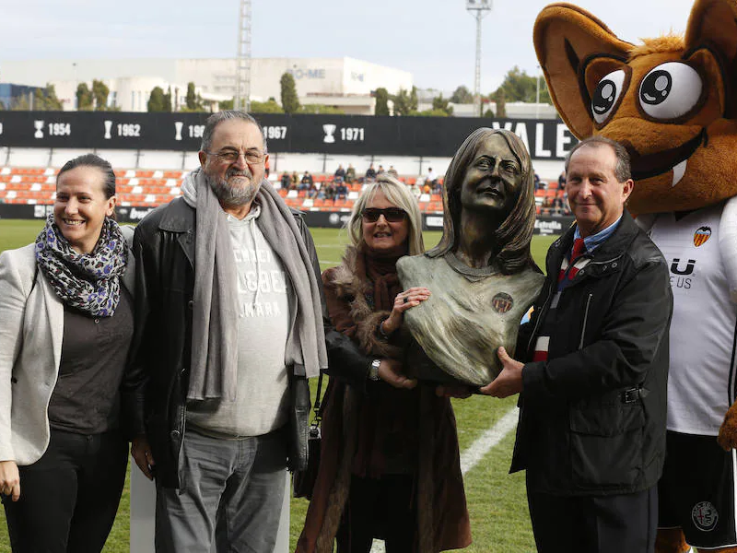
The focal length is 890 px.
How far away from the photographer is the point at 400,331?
3037 millimetres

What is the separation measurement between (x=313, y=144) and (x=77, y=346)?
34057 mm

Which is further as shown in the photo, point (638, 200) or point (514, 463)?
point (638, 200)

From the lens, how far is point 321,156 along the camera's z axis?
3659 centimetres

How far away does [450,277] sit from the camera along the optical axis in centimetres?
299

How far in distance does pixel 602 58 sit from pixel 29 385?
8.79ft

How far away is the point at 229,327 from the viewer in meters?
2.80

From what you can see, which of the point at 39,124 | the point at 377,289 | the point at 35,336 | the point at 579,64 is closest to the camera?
the point at 35,336

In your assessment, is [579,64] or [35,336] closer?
[35,336]

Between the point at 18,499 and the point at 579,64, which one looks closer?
the point at 18,499

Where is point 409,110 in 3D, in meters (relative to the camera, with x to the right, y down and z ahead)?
(2.70, -10.96, 58.69)

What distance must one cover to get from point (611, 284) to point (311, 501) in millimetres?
1346

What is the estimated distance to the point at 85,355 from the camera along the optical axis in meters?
2.80

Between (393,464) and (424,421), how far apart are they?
0.19m

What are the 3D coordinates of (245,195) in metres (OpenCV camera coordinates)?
(-0.41, -0.27, 2.95)

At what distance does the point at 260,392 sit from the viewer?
115 inches

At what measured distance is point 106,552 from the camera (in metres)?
4.22

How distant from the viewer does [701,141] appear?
137 inches

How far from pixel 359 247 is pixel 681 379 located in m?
1.29

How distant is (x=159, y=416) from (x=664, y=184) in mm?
2056

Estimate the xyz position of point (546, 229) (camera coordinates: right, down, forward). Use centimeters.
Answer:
(541, -141, 2705)

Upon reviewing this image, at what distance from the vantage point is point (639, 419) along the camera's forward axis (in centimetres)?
267

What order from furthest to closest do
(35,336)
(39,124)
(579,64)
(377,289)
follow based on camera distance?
(39,124) → (579,64) → (377,289) → (35,336)
